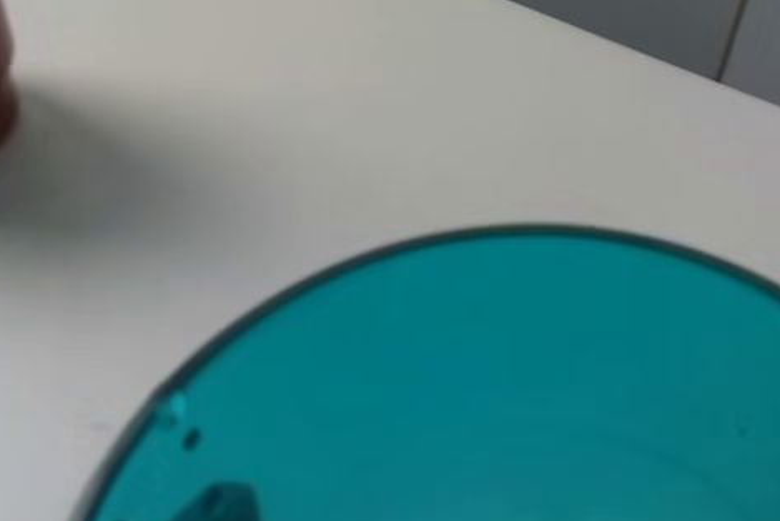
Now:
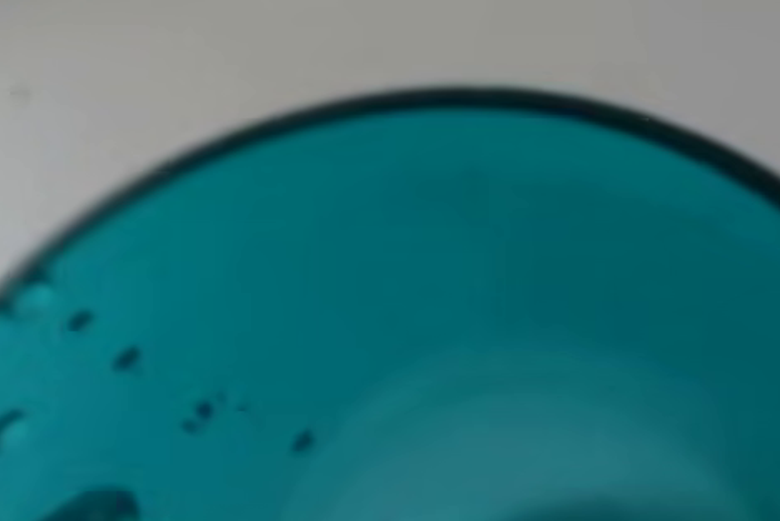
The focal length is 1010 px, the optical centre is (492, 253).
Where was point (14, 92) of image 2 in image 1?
[91, 430]
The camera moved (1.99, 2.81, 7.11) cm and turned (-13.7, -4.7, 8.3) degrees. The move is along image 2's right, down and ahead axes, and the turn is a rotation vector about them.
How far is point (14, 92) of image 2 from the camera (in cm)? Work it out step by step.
Same point in image 1: (91, 430)
Lens distortion: small
Without the rotation = (91, 430) rotated by (13.7, 4.7, -8.3) degrees = (202, 233)
Disparity in x = 202 − 14 = 188 px
Pixels from centre = 202 − 492 = -290 px
Depth = (focal length × move right − pixels from centre × move ahead) ÷ disparity = (1010 × 1.99 − (-290) × 7.11) ÷ 188 = (2009.9 − (-2061.9)) ÷ 188 = 4071.8 ÷ 188 = 21.7 cm
